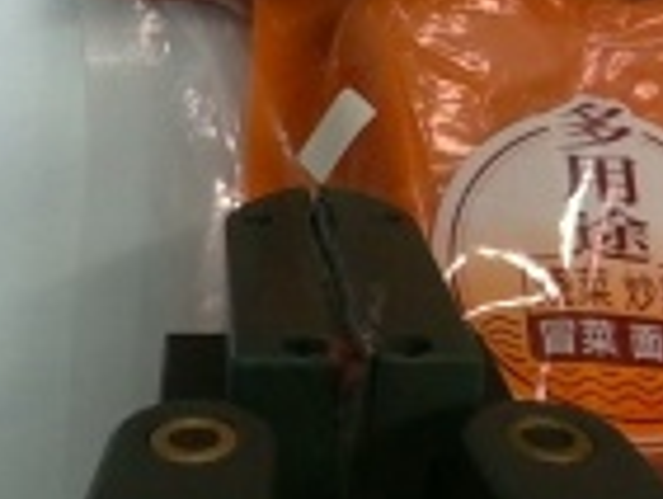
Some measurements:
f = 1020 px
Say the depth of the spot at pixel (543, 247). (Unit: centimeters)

It's 10.0cm away.

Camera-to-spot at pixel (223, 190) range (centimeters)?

It's about 10.0cm away.

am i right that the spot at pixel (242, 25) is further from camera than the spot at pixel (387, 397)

Yes.

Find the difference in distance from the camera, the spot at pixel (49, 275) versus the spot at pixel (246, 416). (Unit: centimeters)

The gap is 3.9cm.

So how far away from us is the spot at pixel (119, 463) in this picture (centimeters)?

The camera is 6.8cm from the spot at pixel (119, 463).

